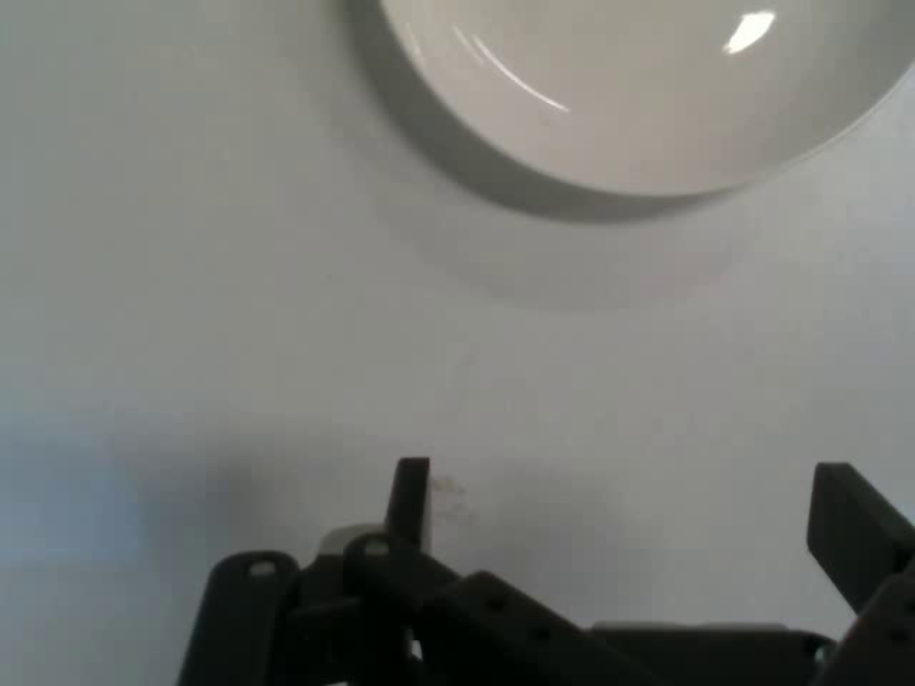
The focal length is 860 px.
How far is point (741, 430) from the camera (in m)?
0.295
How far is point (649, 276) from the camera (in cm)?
29.2
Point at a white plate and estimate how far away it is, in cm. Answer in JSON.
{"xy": [644, 100], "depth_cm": 28.0}
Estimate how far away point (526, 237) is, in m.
0.292
